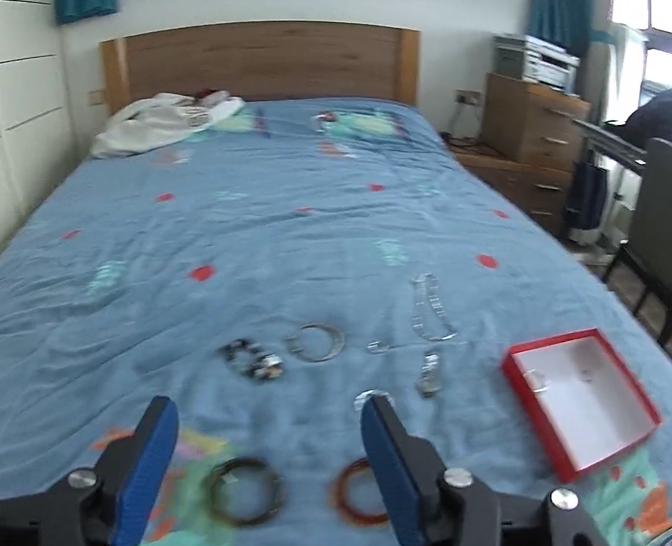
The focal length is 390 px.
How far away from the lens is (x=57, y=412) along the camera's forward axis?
369 millimetres

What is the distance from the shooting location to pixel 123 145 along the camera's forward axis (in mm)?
1237

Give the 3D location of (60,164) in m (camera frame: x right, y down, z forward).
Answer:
(-1.342, -0.584, 1.512)

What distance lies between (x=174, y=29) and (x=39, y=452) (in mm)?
1846

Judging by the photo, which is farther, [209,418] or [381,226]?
[381,226]

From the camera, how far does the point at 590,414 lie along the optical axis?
439 millimetres

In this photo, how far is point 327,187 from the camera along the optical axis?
0.991 meters

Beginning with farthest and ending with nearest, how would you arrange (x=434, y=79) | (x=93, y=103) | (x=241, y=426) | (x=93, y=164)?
(x=434, y=79)
(x=93, y=103)
(x=93, y=164)
(x=241, y=426)

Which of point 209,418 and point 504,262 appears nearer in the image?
point 209,418

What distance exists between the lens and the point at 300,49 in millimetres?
1640

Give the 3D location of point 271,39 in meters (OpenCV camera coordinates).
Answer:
(-0.260, -1.123, 1.588)

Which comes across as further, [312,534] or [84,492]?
[312,534]

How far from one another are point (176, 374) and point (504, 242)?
736mm

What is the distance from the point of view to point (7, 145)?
1.022m

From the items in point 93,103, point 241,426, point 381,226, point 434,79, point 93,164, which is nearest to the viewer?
point 241,426

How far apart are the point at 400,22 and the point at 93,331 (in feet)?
6.473

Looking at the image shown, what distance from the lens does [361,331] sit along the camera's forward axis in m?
0.540

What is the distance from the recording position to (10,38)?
35.84 inches

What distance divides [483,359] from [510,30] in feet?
7.055

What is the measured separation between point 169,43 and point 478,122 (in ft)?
5.641

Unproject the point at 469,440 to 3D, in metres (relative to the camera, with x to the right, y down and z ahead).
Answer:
(0.163, 0.189, 0.401)

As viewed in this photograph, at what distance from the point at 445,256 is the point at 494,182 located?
1314 millimetres

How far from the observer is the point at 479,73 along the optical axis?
1893mm
